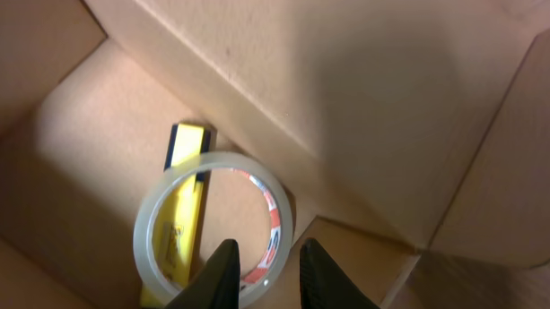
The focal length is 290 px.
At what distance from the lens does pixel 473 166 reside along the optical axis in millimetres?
120

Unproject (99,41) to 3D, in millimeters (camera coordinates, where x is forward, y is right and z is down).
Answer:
(175, -108, -70)

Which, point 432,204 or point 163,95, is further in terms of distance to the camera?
point 163,95

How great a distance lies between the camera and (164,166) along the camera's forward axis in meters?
0.18

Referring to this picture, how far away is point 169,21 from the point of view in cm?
9.5

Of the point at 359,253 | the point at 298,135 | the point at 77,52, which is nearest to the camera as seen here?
the point at 298,135

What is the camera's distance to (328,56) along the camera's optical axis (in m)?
0.11

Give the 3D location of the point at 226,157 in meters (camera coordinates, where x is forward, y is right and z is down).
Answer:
(0.170, -0.028, 0.002)

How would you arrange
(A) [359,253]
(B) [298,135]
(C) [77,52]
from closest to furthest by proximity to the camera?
(B) [298,135] → (A) [359,253] → (C) [77,52]

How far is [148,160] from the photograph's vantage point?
0.18 m

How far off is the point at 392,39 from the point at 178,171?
124mm

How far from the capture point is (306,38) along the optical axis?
10.7 centimetres

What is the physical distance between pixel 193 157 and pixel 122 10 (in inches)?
3.24

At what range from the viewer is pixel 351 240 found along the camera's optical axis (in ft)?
0.49

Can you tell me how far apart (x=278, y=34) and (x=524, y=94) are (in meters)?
0.11

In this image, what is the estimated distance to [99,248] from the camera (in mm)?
172

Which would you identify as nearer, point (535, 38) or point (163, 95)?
point (535, 38)

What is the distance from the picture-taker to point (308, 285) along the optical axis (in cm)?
8.2

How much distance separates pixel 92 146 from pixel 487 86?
0.21 m

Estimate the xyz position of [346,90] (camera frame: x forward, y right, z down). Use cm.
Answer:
(10.7, 2.6, -2.4)

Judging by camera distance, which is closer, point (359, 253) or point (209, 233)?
point (359, 253)

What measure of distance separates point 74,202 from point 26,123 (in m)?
0.06

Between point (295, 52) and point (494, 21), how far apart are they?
106mm
